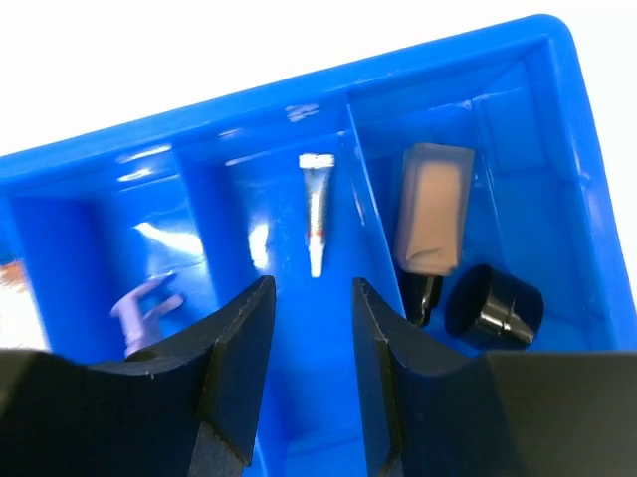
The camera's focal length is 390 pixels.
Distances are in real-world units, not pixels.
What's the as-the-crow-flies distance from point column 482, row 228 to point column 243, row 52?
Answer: Approx. 0.178 meters
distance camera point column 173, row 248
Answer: Approx. 0.234 meters
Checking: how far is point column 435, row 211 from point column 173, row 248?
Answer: Approx. 0.153 meters
